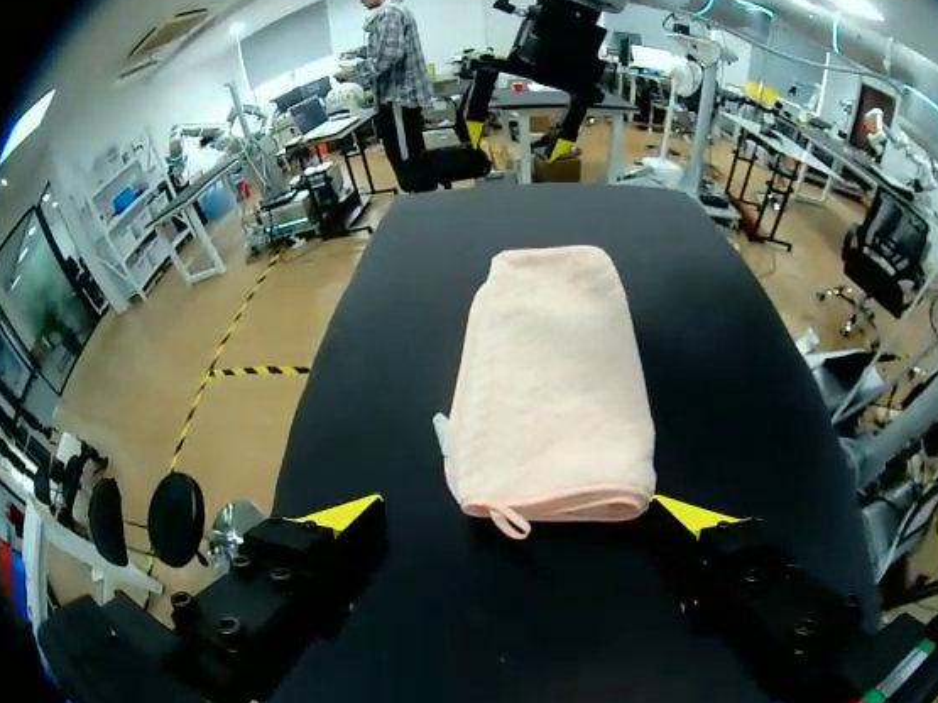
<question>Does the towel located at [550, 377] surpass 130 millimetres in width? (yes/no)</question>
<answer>Yes.</answer>
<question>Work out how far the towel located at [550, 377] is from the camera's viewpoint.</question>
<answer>342 millimetres.</answer>
